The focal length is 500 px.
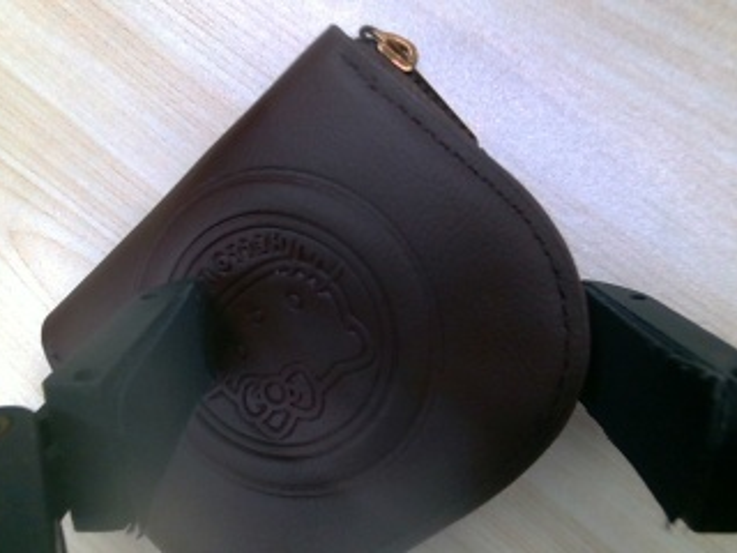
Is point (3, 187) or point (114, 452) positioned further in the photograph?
point (3, 187)

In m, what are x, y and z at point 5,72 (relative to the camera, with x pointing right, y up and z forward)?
(-0.102, 0.057, 0.134)

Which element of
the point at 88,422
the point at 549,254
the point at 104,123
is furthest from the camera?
the point at 104,123

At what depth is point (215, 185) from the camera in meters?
0.097

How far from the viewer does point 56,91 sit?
13.1 cm

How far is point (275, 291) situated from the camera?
94 mm

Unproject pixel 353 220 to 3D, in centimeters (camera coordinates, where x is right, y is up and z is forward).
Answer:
(-0.3, 1.0, 8.9)

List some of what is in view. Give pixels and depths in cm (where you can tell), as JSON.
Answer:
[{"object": "dark brown leather pouch", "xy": [362, 321], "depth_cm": 9.1}, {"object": "small brass ring", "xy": [392, 47]}]

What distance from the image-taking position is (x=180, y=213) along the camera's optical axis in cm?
10.1

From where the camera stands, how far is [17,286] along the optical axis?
14.0cm

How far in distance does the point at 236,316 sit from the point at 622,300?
0.217ft

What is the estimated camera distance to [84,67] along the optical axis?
129mm

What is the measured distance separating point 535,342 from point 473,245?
20 mm

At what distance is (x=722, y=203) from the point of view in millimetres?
106

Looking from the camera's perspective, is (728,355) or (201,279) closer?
(728,355)

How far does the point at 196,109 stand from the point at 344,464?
0.302 ft

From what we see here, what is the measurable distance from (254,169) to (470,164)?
39mm

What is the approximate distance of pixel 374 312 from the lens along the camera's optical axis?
9.0 centimetres
